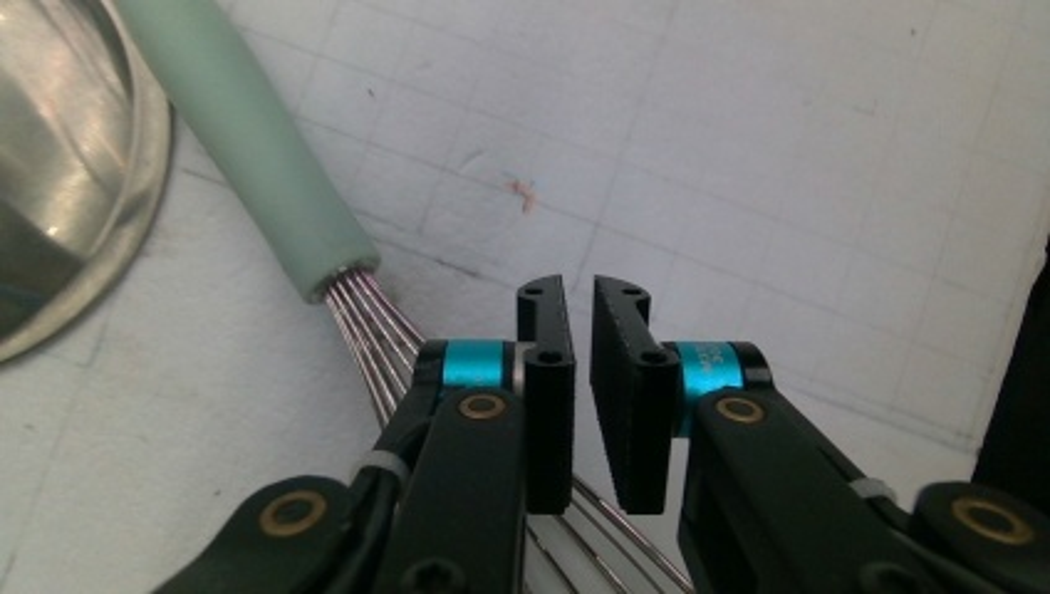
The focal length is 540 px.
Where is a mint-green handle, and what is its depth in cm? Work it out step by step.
Location: (199, 55)
Endpoints: (212, 155), (283, 109)
Size in the image = √((283 - 212)² + (155 - 109)²) = 85 px
Real size ≈ 2.2 cm
Distance = focal length × real size / size in the image = 540 × 2.2 / 85 = 14.0 cm
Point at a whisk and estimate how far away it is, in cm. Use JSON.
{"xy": [588, 550], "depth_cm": 14.8}
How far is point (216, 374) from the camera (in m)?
0.154
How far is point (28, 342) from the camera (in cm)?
15.3
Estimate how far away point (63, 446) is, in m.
0.154
